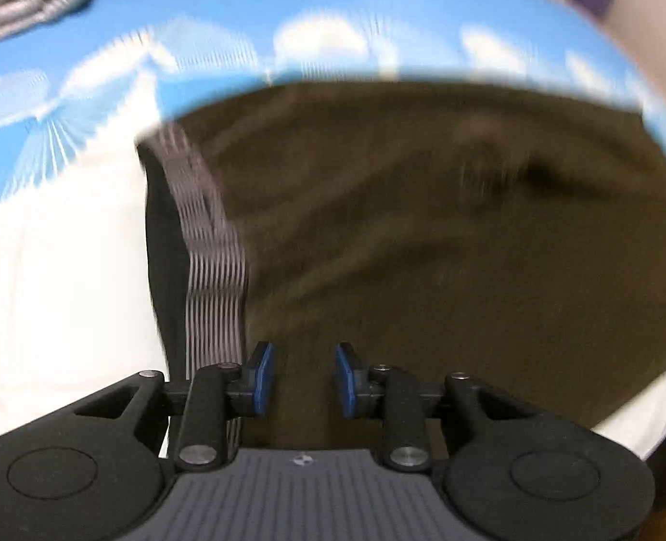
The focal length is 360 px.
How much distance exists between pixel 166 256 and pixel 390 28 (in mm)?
441

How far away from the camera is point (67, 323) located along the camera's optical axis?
20.4 cm

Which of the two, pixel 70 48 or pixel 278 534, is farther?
pixel 70 48

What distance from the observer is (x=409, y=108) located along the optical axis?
32.5 centimetres

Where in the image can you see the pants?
[413, 241]

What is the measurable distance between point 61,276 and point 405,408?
26.3 cm

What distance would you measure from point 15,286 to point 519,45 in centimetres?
78.6

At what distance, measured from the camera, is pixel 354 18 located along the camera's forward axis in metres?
0.43

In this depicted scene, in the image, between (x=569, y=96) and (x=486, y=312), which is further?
(x=569, y=96)

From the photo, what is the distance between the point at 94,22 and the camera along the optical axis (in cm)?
38.1

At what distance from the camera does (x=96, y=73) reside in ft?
1.05

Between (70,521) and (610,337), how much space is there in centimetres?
36.8

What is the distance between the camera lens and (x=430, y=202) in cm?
27.4

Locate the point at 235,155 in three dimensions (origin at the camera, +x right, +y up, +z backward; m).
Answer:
(-0.077, 0.092, -0.269)

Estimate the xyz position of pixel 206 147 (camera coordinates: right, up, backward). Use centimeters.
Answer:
(-10.2, 10.0, -26.7)

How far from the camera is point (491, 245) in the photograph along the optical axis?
26.3 cm

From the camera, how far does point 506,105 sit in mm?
350

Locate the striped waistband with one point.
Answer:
(213,251)

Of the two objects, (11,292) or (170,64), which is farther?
(170,64)
